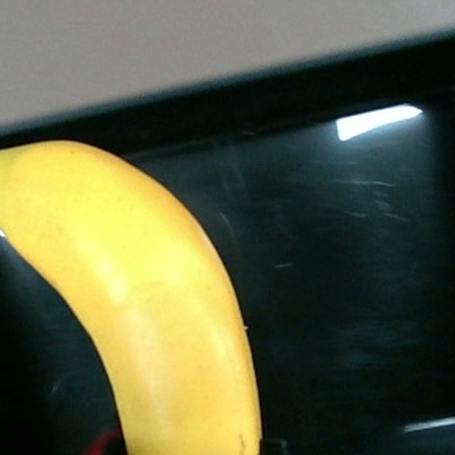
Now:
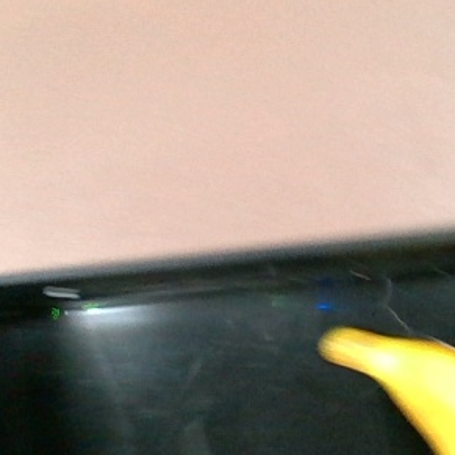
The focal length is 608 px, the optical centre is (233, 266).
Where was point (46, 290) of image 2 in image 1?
out of view
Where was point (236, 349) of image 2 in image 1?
hidden
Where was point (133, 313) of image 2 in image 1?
hidden
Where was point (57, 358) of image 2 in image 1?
out of view
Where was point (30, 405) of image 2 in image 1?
out of view
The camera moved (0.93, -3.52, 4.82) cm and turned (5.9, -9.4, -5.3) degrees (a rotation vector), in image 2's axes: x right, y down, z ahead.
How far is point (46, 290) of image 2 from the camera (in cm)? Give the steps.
In image 1: out of view, so can't triangulate
Depth ≈ 24.7 cm
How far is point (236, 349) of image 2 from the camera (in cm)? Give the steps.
In image 1: hidden, so can't triangulate
Depth ≈ 29.0 cm
